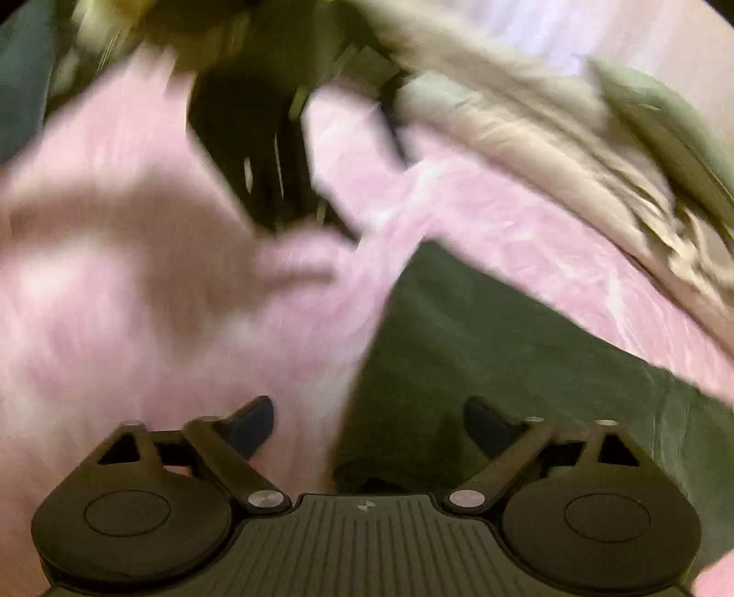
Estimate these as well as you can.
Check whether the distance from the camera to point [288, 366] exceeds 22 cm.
No

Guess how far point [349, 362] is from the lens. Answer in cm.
16.8 cm

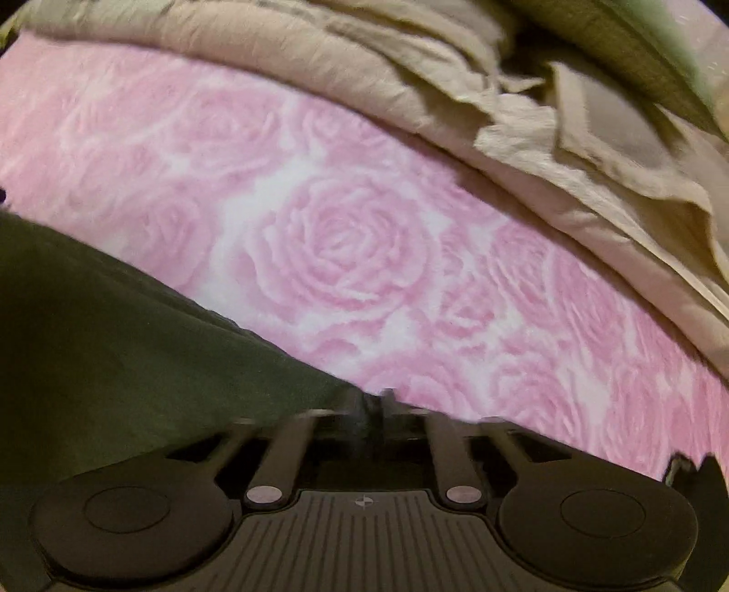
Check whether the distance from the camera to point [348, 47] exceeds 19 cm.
Yes

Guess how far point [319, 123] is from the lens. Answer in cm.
26.3 cm

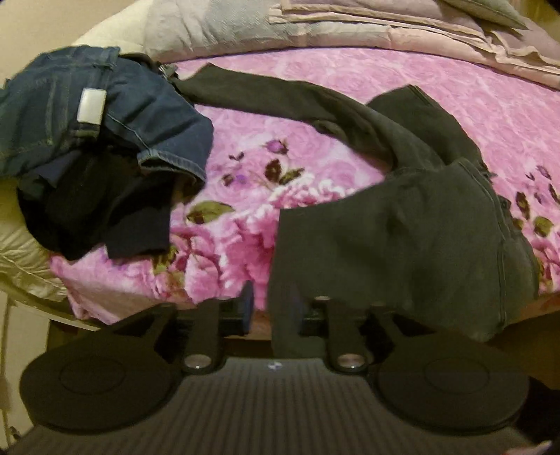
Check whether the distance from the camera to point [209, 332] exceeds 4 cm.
Yes

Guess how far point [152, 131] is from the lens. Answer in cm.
43.5 cm

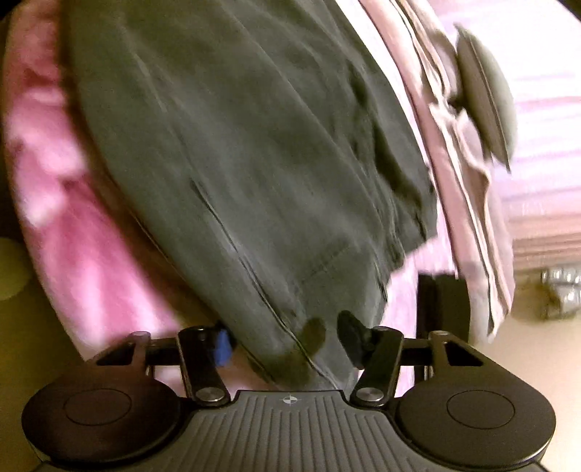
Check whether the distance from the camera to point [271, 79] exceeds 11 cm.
Yes

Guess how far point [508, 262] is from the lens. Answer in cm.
67.8 cm

